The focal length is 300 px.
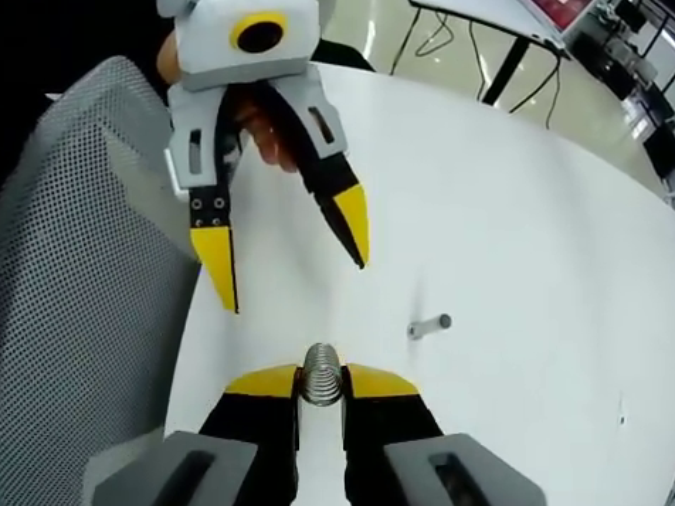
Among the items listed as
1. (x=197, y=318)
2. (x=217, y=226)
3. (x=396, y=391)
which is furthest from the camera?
(x=197, y=318)

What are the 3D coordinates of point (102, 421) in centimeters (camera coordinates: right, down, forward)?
(-18.8, 14.5, 16.1)

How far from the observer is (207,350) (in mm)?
226

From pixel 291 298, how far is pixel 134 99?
20.9 cm

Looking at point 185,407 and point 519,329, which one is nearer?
point 185,407

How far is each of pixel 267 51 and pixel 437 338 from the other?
0.256 m

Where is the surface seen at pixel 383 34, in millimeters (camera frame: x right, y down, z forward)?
(365, -1531, 1704)

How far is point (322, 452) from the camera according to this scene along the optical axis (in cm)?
20.7

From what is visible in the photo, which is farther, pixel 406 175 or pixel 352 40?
pixel 352 40

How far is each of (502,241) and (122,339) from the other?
15.34 inches

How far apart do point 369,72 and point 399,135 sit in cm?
13.0

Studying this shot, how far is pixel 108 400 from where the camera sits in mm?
172

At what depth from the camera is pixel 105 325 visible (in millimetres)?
178

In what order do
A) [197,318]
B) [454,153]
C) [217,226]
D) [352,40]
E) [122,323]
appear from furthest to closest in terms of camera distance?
[352,40], [454,153], [197,318], [122,323], [217,226]

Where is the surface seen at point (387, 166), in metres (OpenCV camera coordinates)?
(0.057, -0.095, 0.321)

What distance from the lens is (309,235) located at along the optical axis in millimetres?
278

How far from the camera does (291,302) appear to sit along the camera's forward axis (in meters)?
0.252

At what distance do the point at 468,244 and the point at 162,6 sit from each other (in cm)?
32.3

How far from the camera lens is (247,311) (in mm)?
244

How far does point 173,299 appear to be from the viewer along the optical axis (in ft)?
0.822

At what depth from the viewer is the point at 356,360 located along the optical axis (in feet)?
0.791

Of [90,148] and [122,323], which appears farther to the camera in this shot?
[122,323]

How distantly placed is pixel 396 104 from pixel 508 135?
185 mm
